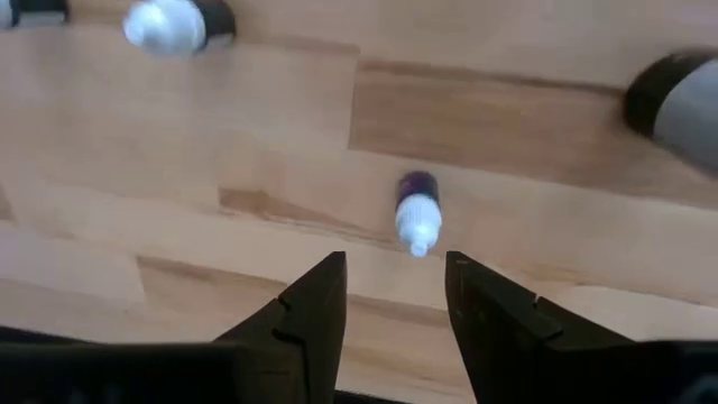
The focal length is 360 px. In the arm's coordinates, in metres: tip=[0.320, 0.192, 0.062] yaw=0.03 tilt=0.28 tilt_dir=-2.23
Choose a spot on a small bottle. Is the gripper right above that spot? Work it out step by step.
Small bottle: at (417, 205)
Spot straight below the gripper: (407, 196)
Error right in the picture ≈ 0.005 m
Error up in the picture ≈ -0.002 m
Picture right, in the arm's axes = (cos(yaw), sin(yaw)) = (cos(0.03), sin(0.03)) = (1.000, 0.030)
Picture up, in the arm's axes = (-sin(yaw), cos(yaw)) = (-0.030, 1.000)
Move = error right × picture right + error up × picture up = 0.005 × (1.000, 0.030) + (-0.002) × (-0.030, 1.000) = (0.005, -0.002) m
New position = tip + move = (0.320, 0.192) + (0.005, -0.002) = (0.325, 0.190) m
Length of the move = √(0.005² + (-0.002)²) = 0.005 m
Lined up (within 0.02 m)? 0.005 < 0.02, so yes
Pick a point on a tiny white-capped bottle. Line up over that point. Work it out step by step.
Tiny white-capped bottle: at (34, 17)
Spot straight below the gripper: (407, 196)
Error right in the picture ≈ -0.145 m
Error up in the picture ≈ 0.059 m
Picture right, in the arm's axes = (cos(yaw), sin(yaw)) = (cos(0.03), sin(0.03)) = (1.000, 0.030)
Picture up, in the arm's axes = (-sin(yaw), cos(yaw)) = (-0.030, 1.000)
Move = error right × picture right + error up × picture up = -0.145 × (1.000, 0.030) + 0.059 × (-0.030, 1.000) = (-0.147, 0.055) m
New position = tip + move = (0.320, 0.192) + (-0.147, 0.055) = (0.173, 0.247) m
Length of the move = √((-0.147)² + 0.055²) = 0.157 m
Already lined up (within 0.02 m)? 0.157 ≥ 0.02, so no
